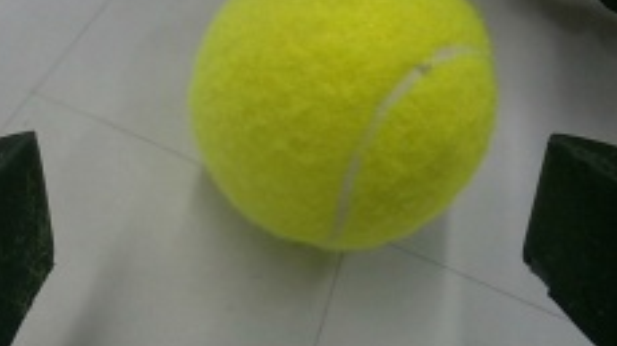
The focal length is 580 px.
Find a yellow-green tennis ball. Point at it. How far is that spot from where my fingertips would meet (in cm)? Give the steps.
Where the fingertips would meet: at (277, 189), depth ≈ 10.8 cm
Yellow-green tennis ball: at (344, 95), depth ≈ 10.1 cm
Forward = object depth - fingertip depth = 10.1 - 10.8 = -0.7 cm
Right of the fingertips ≈ 1.1 cm
Down from the fingertips ≈ -1.6 cm
Distance = sqrt(forward^2 + right^2 + down^2) = sqrt((-0.7)^2 + 1.1^2 + (-1.6)^2) = 2.1 cm
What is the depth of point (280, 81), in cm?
10.4
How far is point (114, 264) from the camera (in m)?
0.135
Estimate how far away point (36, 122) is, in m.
0.151
